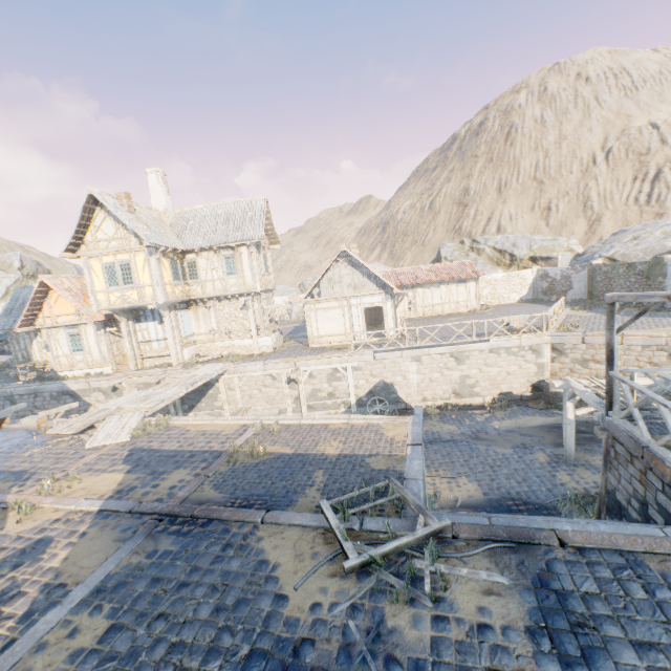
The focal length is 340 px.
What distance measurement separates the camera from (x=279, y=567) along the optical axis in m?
4.93

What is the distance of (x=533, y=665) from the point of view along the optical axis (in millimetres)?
3379

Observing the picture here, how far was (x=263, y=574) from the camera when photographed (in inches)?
191

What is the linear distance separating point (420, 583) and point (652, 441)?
5669 millimetres

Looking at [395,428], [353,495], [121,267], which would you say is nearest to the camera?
[353,495]

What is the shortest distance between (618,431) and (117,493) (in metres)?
11.3

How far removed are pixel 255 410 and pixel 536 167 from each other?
68465 mm

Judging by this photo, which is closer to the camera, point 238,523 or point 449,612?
point 449,612

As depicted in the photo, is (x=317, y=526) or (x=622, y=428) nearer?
(x=317, y=526)

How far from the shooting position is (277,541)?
5441 mm

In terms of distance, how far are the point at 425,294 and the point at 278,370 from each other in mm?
16819

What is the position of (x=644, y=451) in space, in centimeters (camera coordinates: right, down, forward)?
(622, 233, 676)

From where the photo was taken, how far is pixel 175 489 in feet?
24.0

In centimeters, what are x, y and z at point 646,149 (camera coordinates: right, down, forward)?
(4737, -2836, 5112)

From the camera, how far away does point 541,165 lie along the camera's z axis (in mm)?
60875

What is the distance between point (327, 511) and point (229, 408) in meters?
14.7

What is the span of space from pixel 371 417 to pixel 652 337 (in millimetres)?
13983

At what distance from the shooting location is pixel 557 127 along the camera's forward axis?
65500 mm

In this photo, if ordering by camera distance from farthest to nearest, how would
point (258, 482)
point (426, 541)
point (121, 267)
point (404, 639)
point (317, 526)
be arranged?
point (121, 267) → point (258, 482) → point (317, 526) → point (426, 541) → point (404, 639)

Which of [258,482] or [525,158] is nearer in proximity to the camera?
[258,482]

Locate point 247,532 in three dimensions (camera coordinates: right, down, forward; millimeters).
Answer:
(-1496, 3360, 5734)

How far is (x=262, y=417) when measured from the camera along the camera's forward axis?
35.0ft

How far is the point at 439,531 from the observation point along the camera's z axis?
511 centimetres
